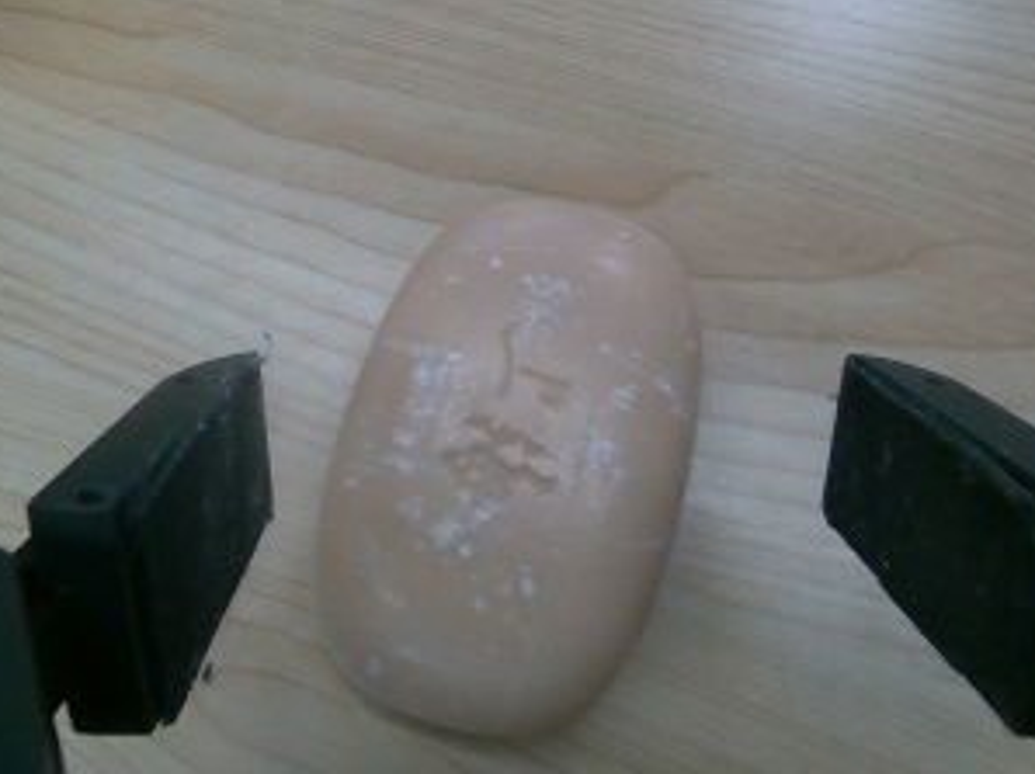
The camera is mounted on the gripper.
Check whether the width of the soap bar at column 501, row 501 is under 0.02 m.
no

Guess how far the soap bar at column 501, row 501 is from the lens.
11.3 cm

